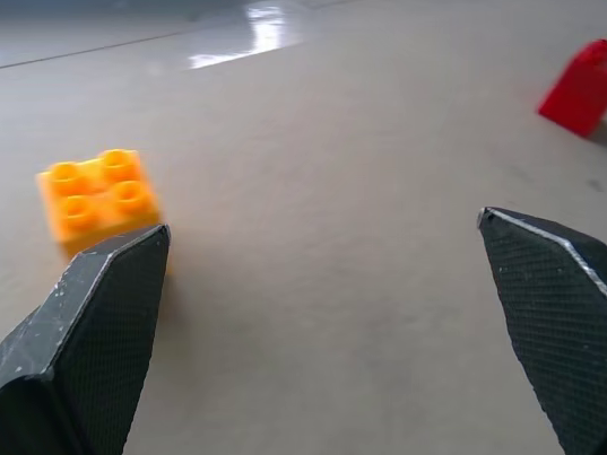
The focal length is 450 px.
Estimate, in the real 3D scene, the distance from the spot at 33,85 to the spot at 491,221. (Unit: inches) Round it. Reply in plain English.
The straight-line distance between the spot at 33,85 and the spot at 491,221 is 8 in.
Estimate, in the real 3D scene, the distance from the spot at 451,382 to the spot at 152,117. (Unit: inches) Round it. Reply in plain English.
The straight-line distance between the spot at 451,382 and the spot at 152,117 is 6 in.
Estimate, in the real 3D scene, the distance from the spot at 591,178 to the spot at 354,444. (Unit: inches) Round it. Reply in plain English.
The straight-line distance between the spot at 591,178 and the spot at 354,444 is 7 in.
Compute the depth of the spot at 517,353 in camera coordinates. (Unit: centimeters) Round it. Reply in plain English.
The spot at 517,353 appears at a camera distance of 9 cm.
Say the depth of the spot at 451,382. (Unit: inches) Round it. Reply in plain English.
In camera coordinates, the spot at 451,382 has a depth of 5 in.
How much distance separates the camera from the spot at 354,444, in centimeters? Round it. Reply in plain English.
The spot at 354,444 has a depth from the camera of 12 cm.
